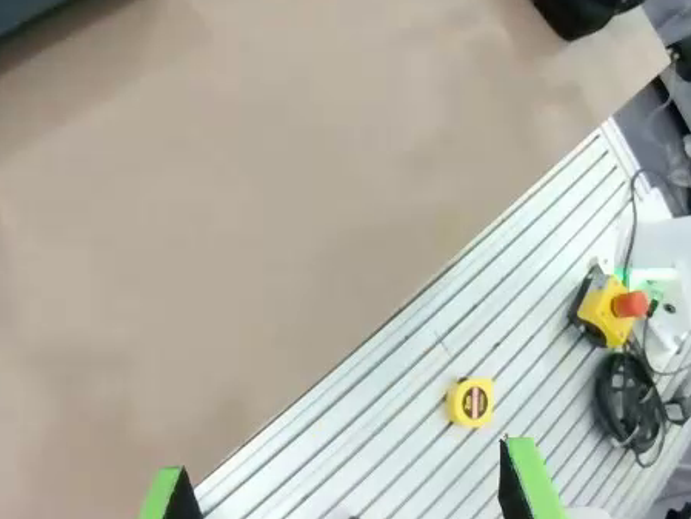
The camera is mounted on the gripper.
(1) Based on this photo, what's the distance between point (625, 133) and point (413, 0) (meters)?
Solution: I'd say 1.883 m.
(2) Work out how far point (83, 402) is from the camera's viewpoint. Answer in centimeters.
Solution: The depth is 37.0 cm.
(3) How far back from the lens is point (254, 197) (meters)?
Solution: 0.452 m.
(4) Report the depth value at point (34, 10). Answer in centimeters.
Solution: Depth: 33.4 cm.
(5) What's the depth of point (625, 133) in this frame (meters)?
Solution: The camera is 2.081 m from point (625, 133).
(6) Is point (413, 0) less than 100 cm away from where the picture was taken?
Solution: Yes.
